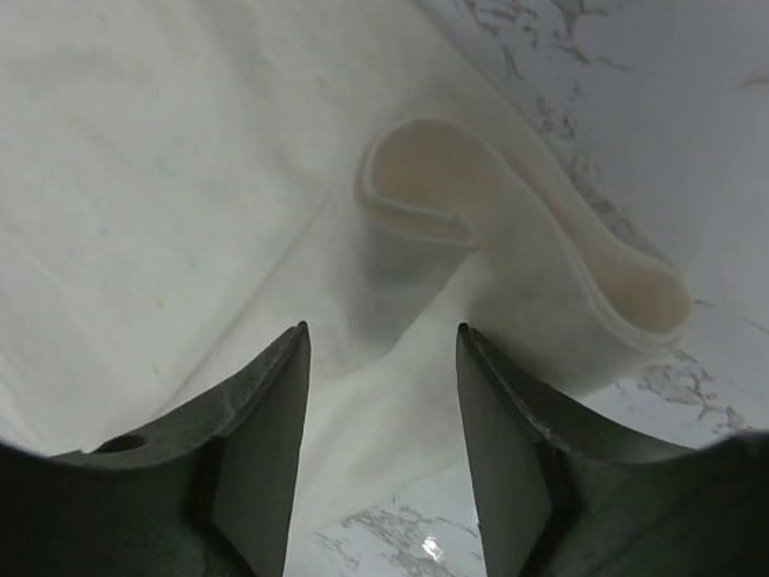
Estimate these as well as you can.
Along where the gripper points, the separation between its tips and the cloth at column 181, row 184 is 6.1 cm.
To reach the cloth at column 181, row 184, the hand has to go left.
